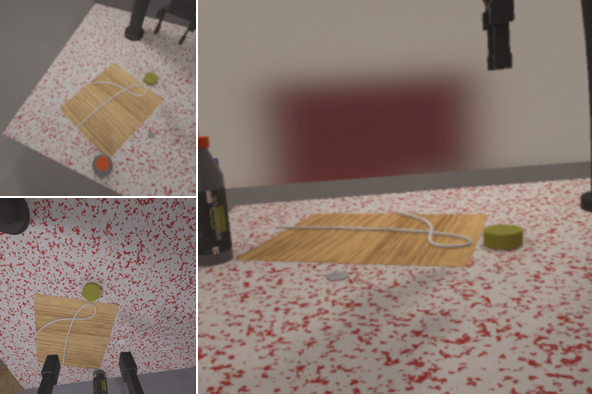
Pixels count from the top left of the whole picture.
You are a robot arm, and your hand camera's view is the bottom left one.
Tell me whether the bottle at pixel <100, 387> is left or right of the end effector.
right

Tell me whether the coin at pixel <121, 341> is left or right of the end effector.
right

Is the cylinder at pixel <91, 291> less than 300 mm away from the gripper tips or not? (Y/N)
Y

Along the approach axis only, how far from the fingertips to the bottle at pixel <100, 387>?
143 mm

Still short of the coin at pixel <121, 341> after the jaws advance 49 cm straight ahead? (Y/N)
N

